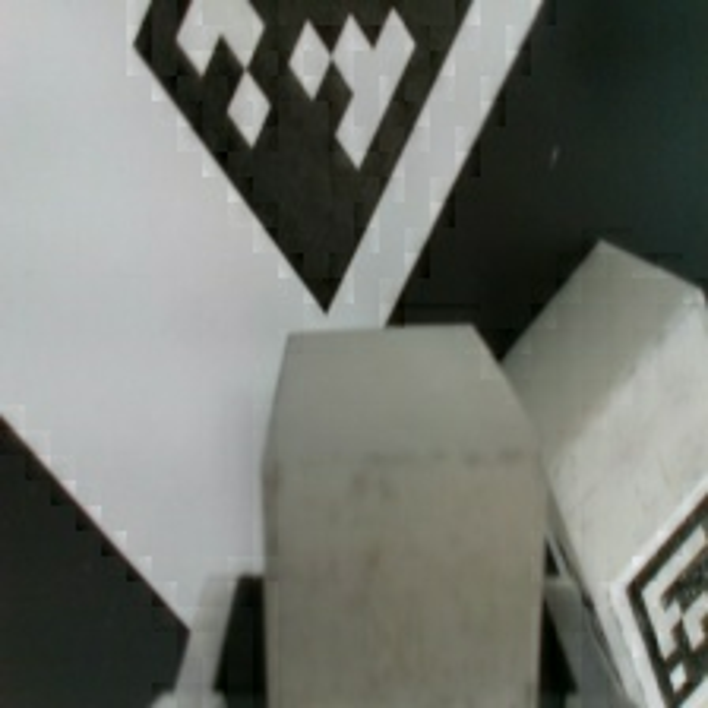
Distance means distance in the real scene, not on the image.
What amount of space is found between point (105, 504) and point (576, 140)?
0.114 metres

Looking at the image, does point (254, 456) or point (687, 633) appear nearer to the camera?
point (687, 633)

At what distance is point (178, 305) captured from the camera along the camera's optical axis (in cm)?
10.7

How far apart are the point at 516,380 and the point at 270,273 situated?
54 millimetres

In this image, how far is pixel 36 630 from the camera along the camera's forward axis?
0.381ft

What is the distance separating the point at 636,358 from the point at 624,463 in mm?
10

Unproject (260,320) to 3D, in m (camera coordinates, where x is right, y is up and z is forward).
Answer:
(-0.022, 0.003, 0.109)

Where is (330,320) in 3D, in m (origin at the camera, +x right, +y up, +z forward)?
(-0.006, 0.003, 0.111)

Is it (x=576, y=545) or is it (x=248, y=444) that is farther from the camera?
(x=248, y=444)

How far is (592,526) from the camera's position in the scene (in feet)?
0.290

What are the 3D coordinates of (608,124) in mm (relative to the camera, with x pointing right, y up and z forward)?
(54, 27, 109)

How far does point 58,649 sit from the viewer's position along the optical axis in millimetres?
117

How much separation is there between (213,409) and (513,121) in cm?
7.5

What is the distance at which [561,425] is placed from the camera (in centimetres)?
8.9

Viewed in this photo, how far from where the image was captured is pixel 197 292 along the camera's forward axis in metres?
0.107

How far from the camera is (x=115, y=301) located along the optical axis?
0.106 m

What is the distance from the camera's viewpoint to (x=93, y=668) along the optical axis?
11.8cm

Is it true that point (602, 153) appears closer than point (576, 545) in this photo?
No

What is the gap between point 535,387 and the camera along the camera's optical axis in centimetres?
10.0

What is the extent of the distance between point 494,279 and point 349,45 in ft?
0.140
